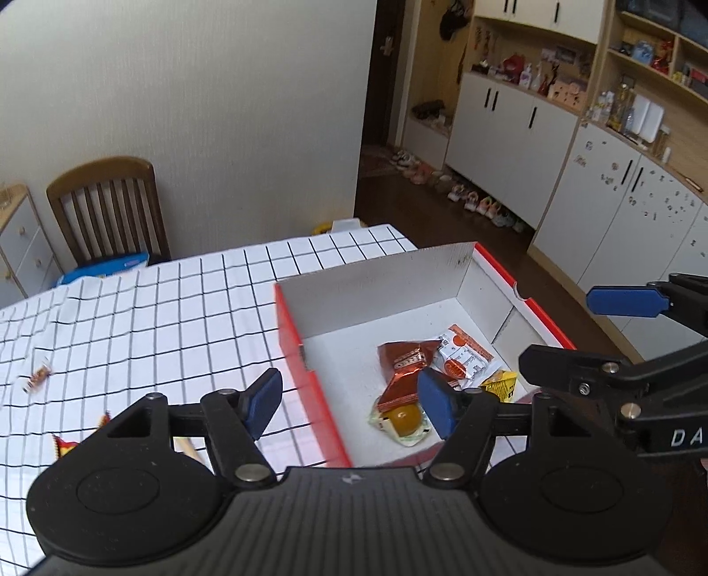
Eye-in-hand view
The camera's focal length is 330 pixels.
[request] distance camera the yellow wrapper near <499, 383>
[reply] 0.35 meters
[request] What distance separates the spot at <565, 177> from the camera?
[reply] 1.47 meters
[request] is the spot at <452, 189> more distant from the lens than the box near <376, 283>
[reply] yes
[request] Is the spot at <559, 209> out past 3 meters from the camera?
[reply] no
